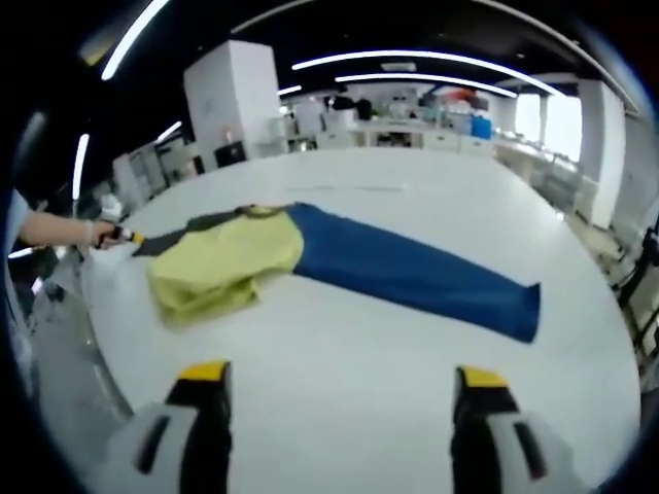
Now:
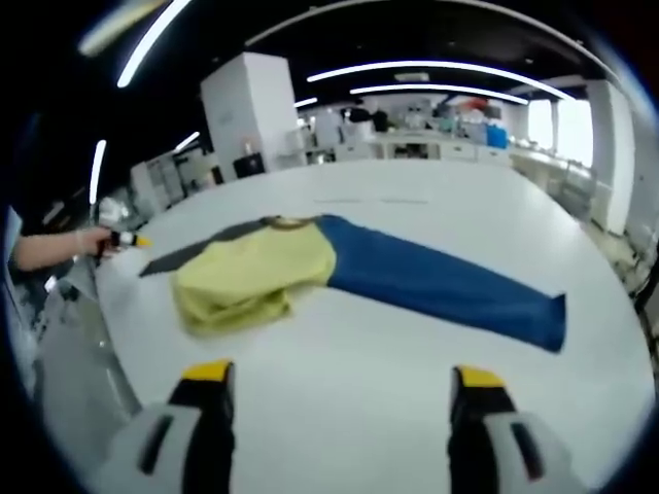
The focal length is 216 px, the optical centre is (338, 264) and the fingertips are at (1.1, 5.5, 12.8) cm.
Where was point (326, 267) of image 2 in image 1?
[294, 254]
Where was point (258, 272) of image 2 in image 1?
[230, 261]
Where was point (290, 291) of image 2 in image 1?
[258, 279]
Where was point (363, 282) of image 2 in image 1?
[331, 270]
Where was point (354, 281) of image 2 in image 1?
[321, 268]
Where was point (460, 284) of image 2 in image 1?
[429, 272]
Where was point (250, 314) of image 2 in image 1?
[220, 302]
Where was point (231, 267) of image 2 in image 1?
[203, 256]
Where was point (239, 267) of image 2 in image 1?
[211, 256]
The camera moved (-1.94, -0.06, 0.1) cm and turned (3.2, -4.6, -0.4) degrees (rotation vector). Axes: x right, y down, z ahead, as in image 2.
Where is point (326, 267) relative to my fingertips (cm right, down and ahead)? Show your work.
In image 1: (294, 254)
Lens distortion: too large to triangulate
Depth by eye: about 29.0 cm
Right of the camera = (x - centre x) * depth / focal length = (326 - 338) * 29.0 / 216 = -1.6 cm
Down from the camera = (y - centre y) * depth / focal length = (267 - 264) * 29.0 / 216 = 0.4 cm
Offset = (right, down, depth) - fingertips = (-1.6, 0.4, 29.0) - (1.1, 5.5, 12.8) = (-2.7, -5.1, 16.2) cm
Would closing now pinch that exact spot? no
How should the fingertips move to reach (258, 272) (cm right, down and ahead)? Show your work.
In image 1: (230, 261)
Lens distortion: small
Corrected for the turn = (230, 261) rotated by (-3.2, 4.6, 0.4) degrees = (251, 272)
Parallax in x = 251 - 258 = -7 px, too small to triangulate
Depth by eye: about 29.4 cm
Right of the camera: about -11.4 cm
Down from the camera: about 1.1 cm
Offset = (right, down, depth) - fingertips = (-11.4, 1.1, 29.4) - (1.1, 5.5, 12.8) = (-12.5, -4.4, 16.6) cm
Would closing now pinch that exact spot? no
